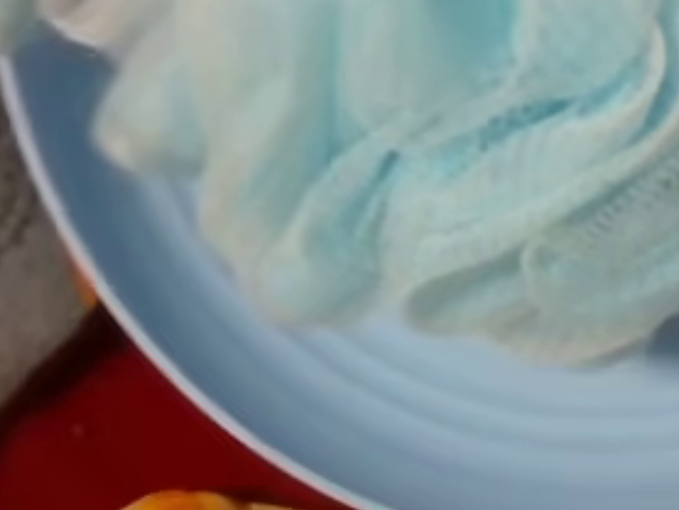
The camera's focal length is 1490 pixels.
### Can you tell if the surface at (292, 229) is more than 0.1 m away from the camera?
Yes.

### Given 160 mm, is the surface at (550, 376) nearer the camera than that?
No.

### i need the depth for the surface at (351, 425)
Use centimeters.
29.4 cm.

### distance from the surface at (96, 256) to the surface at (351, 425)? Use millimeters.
58 mm.

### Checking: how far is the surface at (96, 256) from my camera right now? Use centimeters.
29.0 cm.

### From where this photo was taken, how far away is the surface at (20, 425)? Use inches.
13.0 in.

